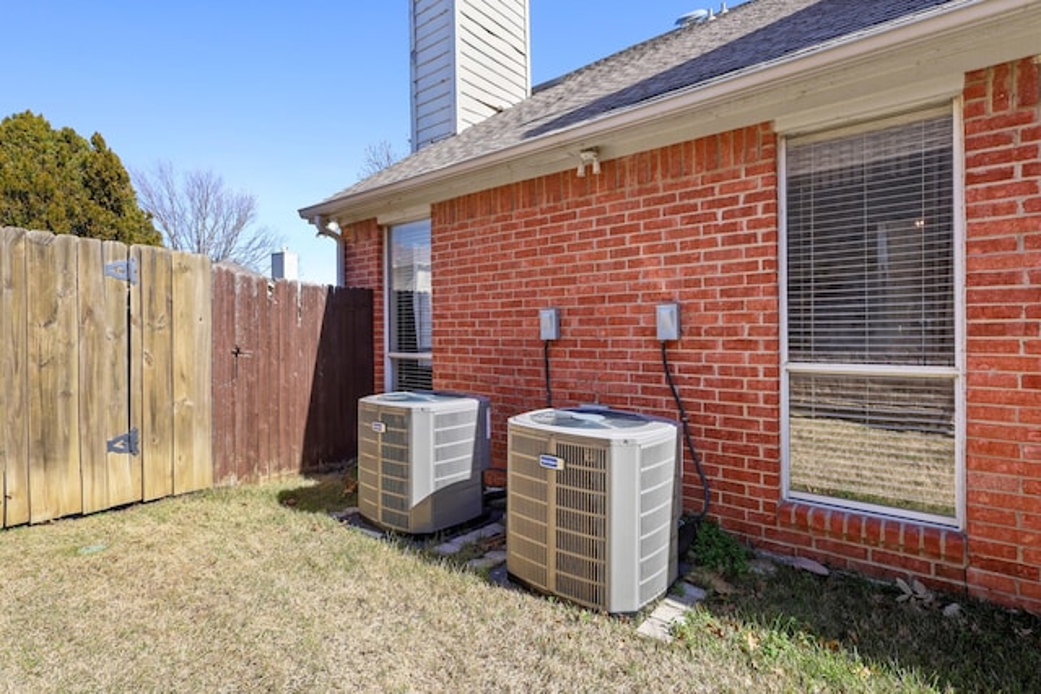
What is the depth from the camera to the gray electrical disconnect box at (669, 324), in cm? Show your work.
Edge pixels: (667, 302), (668, 341)
Physical size across the line of sight ≈ 27.1 cm
Apparent size = √((668 - 667)² + (341 - 302)²) = 39 px
Focal length ≈ 540 px
Distance from the camera = focal length × physical size / apparent size = 540 × 27.1 / 39 = 375.2 cm
